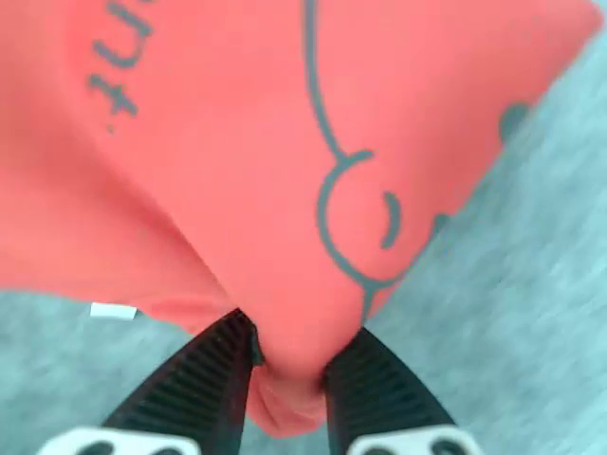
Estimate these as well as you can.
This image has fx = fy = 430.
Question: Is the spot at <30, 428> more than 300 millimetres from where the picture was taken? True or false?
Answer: false

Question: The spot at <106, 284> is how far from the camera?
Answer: around 137 millimetres

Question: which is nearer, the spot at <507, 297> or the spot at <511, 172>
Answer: the spot at <511, 172>

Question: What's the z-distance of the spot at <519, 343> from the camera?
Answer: around 185 millimetres

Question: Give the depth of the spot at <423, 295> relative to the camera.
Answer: around 168 millimetres

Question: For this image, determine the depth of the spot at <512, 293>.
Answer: around 173 millimetres

